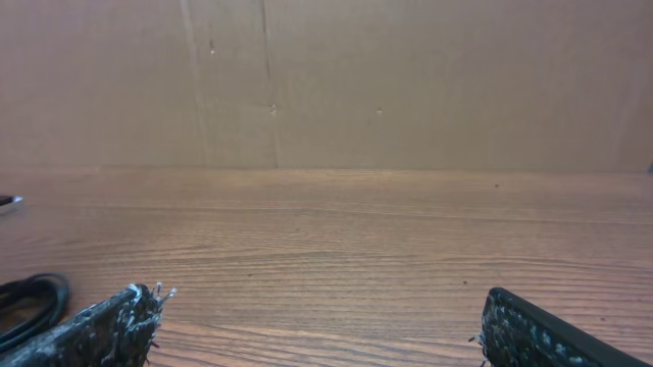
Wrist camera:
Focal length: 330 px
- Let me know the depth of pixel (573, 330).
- About 6.8 cm
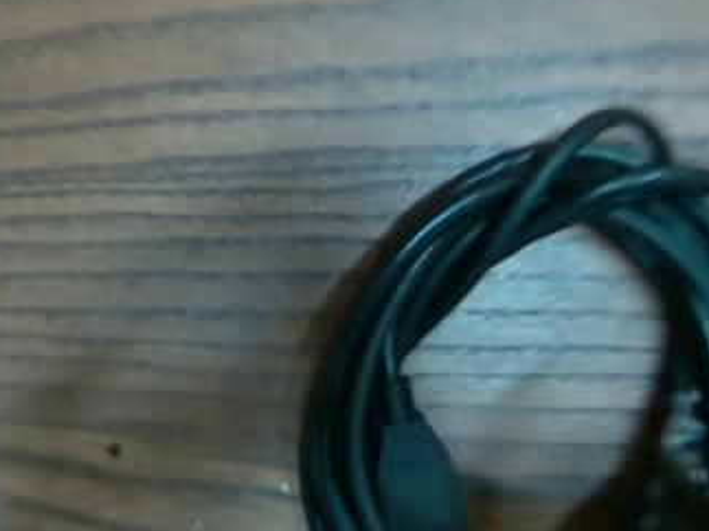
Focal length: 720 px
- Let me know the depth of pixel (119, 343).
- About 15.2 cm
